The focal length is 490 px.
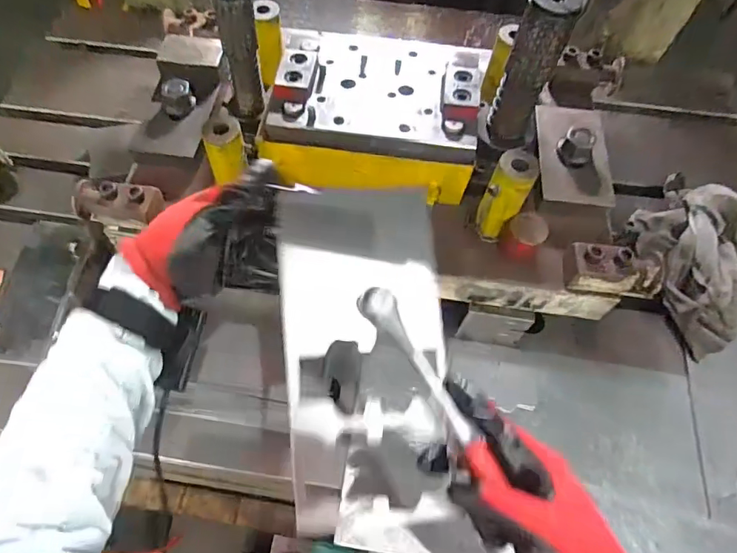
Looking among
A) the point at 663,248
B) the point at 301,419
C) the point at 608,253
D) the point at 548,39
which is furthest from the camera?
the point at 663,248

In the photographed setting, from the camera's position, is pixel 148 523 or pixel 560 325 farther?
pixel 148 523

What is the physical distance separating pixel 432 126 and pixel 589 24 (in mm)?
580

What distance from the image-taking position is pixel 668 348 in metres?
0.666

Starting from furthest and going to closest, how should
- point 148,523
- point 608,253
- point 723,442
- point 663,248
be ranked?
1. point 148,523
2. point 663,248
3. point 723,442
4. point 608,253

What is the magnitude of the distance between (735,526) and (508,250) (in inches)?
15.56

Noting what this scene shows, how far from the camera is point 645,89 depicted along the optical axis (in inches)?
53.93

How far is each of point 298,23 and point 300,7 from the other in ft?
0.378

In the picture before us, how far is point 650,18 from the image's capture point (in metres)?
0.890

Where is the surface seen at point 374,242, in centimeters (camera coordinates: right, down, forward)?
(0.4, -2.6, 39.1)

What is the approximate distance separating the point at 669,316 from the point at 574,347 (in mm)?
136

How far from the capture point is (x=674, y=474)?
1.914ft

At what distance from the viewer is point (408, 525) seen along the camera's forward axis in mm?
530

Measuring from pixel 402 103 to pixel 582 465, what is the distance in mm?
462

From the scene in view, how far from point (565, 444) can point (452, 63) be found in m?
0.464

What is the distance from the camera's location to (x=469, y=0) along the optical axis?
2.048 metres

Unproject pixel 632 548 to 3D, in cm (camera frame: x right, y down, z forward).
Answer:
(28.9, 29.9, 54.7)

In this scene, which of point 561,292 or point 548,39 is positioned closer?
point 548,39

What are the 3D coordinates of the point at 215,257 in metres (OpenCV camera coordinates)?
(-0.123, -0.015, 0.385)

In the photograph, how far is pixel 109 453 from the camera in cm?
30.8

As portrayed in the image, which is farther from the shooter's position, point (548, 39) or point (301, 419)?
point (548, 39)

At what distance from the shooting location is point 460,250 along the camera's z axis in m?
0.567

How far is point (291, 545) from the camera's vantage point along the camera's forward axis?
1.243 m
